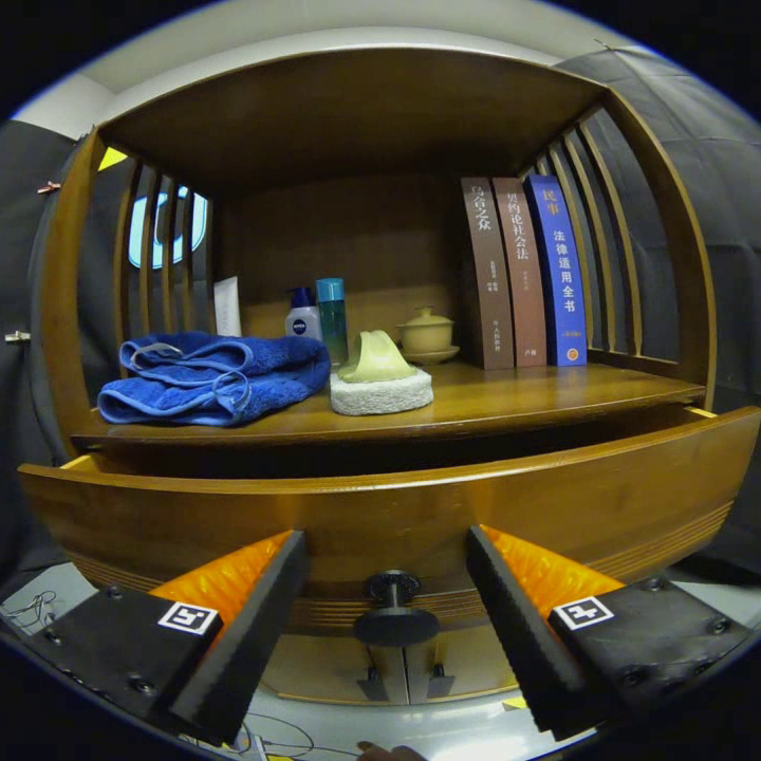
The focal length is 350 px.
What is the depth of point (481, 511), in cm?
14.1
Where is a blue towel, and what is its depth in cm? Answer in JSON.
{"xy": [211, 378], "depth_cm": 24.2}
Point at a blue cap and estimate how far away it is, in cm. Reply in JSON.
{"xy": [329, 286], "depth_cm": 43.0}
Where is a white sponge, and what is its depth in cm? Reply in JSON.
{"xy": [381, 397], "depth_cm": 22.6}
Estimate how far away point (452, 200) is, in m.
0.48
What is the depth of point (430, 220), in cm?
48.9
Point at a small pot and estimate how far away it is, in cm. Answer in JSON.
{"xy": [427, 331], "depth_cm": 43.1}
